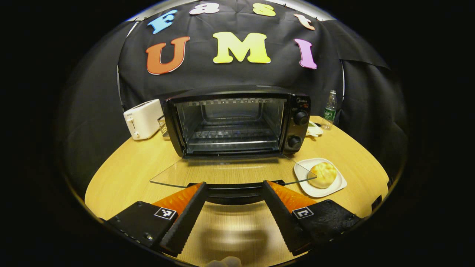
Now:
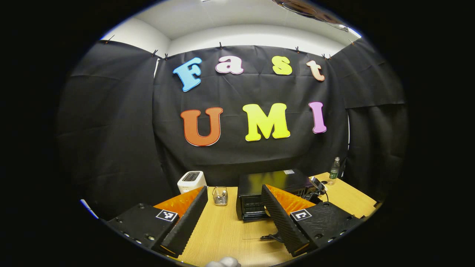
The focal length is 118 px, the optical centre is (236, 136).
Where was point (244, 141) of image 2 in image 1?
[211, 63]
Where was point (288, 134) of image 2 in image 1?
[267, 60]
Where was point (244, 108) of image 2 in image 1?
[214, 35]
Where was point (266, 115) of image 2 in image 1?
[241, 40]
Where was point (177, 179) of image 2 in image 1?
hidden
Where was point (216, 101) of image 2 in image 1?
[183, 33]
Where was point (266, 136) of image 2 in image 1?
[240, 59]
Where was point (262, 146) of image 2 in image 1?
[234, 70]
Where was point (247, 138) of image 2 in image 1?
[215, 60]
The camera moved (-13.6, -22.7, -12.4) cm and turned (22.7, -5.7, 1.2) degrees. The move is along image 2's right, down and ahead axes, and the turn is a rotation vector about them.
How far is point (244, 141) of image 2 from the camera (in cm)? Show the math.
Same point in image 1: (211, 63)
Lens distortion: too large to triangulate
Depth by eye ≈ 76.1 cm
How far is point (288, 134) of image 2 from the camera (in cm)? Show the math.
Same point in image 1: (267, 60)
Lens distortion: too large to triangulate
Depth by eye ≈ 76.5 cm
